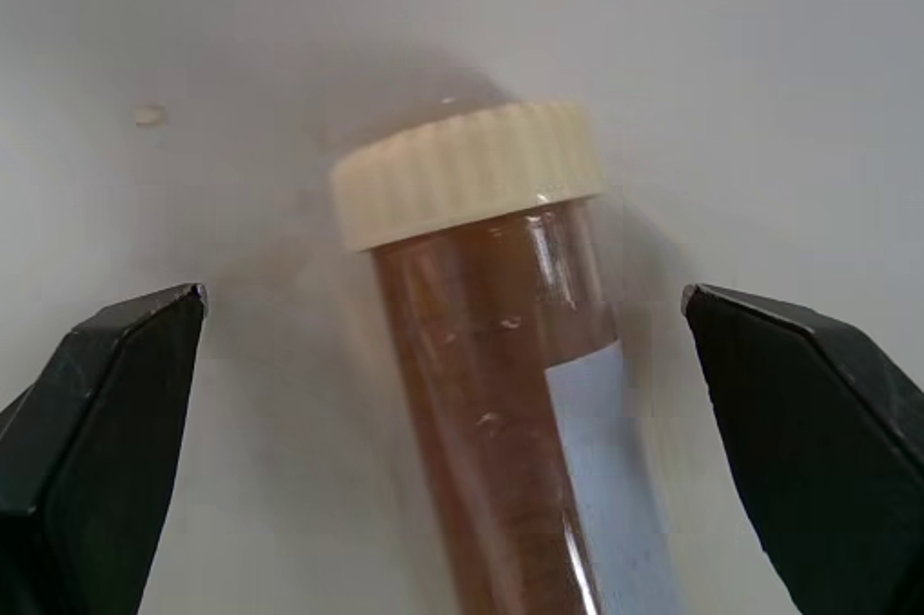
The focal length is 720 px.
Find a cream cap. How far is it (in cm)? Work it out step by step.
Position in the image: (485, 164)
Edge pixels: (334, 201), (590, 139)
Size in the image = sqrt((590 - 334)^2 + (201 - 139)^2) = 263 px
True size ≈ 3.4 cm
Distance = focal length * true size / size in the image = 720 * 3.4 / 263 = 9.3 cm
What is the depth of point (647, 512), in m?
0.091
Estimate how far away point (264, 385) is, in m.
0.107
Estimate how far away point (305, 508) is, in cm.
10.4
